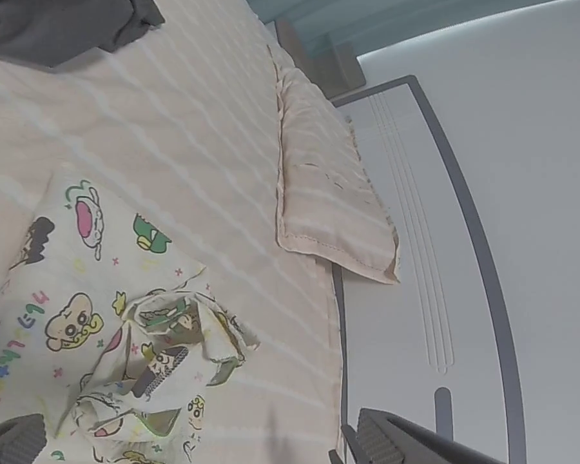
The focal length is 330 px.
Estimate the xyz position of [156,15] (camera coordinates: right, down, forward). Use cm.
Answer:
(-18.7, -34.2, 43.9)

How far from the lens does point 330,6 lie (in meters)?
1.430

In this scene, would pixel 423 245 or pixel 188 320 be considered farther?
pixel 423 245

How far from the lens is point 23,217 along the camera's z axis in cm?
20.5

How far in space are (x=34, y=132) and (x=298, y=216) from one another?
0.562 meters

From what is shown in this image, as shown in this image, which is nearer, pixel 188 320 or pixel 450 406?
pixel 188 320

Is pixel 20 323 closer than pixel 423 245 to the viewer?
Yes

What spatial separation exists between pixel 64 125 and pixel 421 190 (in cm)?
102.0

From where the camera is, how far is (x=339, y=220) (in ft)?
2.626

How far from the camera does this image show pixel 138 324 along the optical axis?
0.828 ft

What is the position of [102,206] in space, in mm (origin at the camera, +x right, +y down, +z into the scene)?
(-153, -23, 247)

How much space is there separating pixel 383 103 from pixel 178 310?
1.302 m

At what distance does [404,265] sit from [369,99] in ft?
2.472

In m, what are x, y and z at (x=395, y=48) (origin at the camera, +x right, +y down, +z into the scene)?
(0.539, -0.876, 1.532)

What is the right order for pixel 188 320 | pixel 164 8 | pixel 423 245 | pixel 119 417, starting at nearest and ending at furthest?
pixel 119 417 < pixel 188 320 < pixel 164 8 < pixel 423 245

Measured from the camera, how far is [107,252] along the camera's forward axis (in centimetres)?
25.0

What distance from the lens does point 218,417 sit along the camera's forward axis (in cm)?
37.4

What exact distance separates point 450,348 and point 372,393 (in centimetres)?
22.6

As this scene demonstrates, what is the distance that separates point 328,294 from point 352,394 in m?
0.273

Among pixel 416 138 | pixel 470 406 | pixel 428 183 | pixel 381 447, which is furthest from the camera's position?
pixel 416 138

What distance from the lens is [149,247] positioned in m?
0.296

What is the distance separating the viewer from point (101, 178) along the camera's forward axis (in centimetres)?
29.1

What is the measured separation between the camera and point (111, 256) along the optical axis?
25.5 cm
